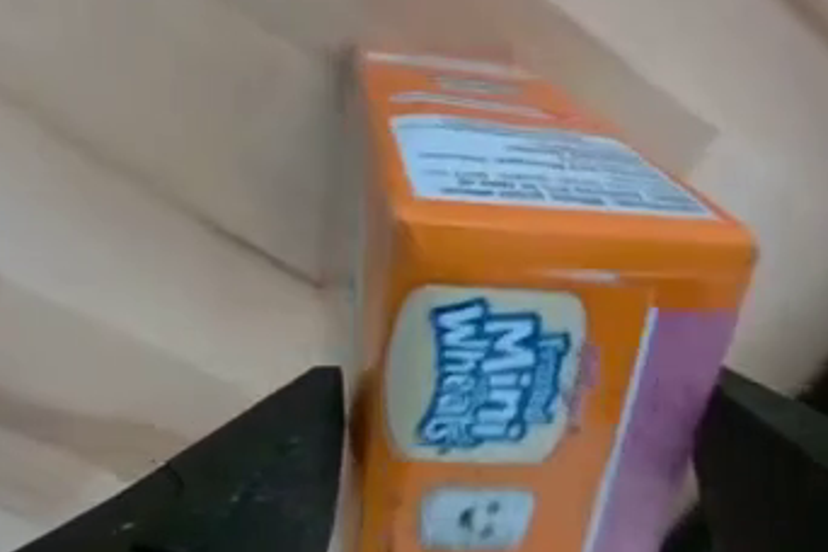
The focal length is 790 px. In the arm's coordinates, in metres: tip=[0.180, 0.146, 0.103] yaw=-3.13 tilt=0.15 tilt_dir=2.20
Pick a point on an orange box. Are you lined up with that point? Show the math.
Orange box: pixel (553, 269)
Going straight down, the gripper lands at: (538, 408)
Gap right in the image ≈ -0.002 m
Gap up in the image ≈ 0.027 m
Image right, in the arm's axes = (cos(yaw), sin(yaw)) = (cos(-3.13), sin(-3.13)) = (-1.000, -0.012)
Image up, in the arm's axes = (-sin(yaw), cos(yaw)) = (0.012, -1.000)
Move = gap right × image right + gap up × image up = -0.002 × (-1.000, -0.012) + 0.027 × (0.012, -1.000) = (0.002, -0.027) m
Target = tip + move = (0.180, 0.146) + (0.002, -0.027) = (0.182, 0.119) m
Length of the move = √(0.002² + (-0.027)²) = 0.027 m
Lined up (within 0.02 m)? 0.027 ≥ 0.02, so no
